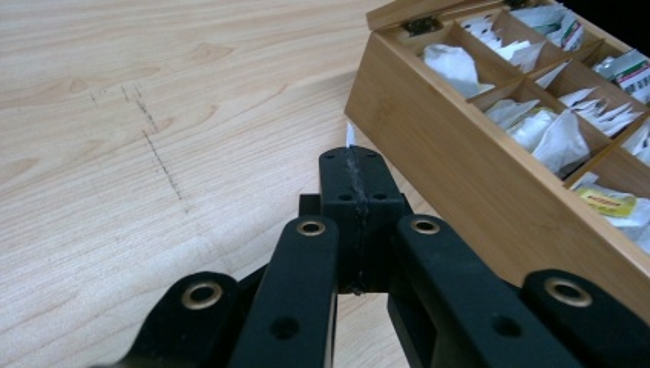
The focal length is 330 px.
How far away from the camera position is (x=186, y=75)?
0.268m

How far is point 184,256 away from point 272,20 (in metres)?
0.258

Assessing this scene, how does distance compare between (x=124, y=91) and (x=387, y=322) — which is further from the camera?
(x=124, y=91)

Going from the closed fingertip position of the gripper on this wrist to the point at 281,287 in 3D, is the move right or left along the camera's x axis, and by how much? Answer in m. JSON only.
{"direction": "left", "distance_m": 0.018}

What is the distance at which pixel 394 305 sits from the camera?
3.27 inches

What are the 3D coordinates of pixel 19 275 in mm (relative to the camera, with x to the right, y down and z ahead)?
(-152, 45, 164)

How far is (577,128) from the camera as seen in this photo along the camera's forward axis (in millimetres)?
211

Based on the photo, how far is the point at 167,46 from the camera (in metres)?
0.283

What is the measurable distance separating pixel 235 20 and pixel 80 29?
0.130 m

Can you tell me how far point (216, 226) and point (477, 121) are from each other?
16.3cm

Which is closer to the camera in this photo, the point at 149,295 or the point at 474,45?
the point at 149,295

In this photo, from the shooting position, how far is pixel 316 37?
0.336 m

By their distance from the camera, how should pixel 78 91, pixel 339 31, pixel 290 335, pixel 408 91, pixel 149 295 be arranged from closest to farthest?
pixel 290 335 → pixel 149 295 → pixel 408 91 → pixel 78 91 → pixel 339 31

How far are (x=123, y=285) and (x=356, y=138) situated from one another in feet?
0.600

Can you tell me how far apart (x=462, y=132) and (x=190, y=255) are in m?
0.172

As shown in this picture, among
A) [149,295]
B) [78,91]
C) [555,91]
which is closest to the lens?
[149,295]

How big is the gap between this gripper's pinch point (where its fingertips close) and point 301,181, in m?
0.120

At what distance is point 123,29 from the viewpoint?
28.4cm

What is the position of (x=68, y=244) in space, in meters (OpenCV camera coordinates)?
(-0.137, 0.032, 0.176)

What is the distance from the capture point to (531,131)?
20.9 centimetres

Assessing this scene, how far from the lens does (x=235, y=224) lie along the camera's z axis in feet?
0.660

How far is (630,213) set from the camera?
175 mm

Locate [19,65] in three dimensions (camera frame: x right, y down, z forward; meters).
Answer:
(-0.221, -0.086, 0.239)

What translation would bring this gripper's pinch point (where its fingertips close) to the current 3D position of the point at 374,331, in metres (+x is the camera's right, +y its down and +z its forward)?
(0.018, 0.079, 0.072)

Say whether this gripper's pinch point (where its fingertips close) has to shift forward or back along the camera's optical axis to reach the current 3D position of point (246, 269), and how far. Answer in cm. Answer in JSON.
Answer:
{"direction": "forward", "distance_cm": 7.6}

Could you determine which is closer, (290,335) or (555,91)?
(290,335)

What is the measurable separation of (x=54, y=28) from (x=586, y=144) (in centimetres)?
40.3
